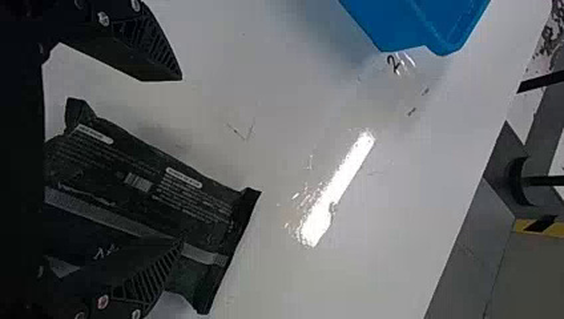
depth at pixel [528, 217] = 181.2 centimeters
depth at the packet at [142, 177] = 17.2 centimeters
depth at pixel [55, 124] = 17.5 centimeters
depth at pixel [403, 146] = 30.3 centimeters
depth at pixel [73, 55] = 18.3 centimeters
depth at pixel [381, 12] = 25.8 centimeters
